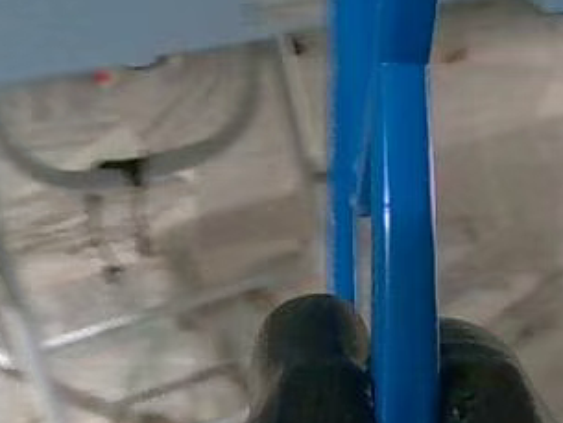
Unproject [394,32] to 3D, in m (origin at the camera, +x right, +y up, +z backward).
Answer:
(0.012, 0.018, -0.079)

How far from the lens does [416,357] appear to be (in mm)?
67

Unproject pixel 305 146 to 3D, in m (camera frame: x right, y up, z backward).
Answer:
(0.027, 0.068, -0.816)

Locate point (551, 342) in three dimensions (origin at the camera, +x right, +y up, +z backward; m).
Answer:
(0.384, -0.186, -1.035)

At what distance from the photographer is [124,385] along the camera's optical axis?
104.2cm

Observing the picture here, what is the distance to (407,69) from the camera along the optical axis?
0.260ft

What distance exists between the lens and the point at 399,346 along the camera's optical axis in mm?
68

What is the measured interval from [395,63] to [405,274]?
0.023 metres

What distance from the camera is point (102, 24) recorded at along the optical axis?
0.296 m

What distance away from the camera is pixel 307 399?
0.068m

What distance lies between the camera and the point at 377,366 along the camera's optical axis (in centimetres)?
6.8

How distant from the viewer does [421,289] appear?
6.9cm

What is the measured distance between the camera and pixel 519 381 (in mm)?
68
